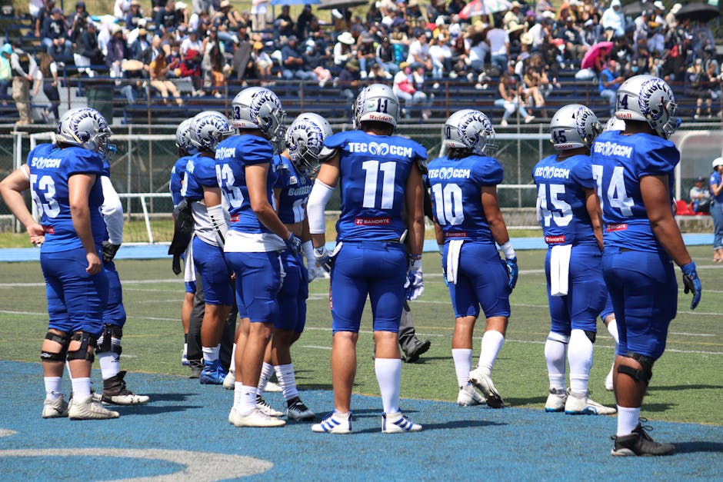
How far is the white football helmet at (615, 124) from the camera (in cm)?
1789.1
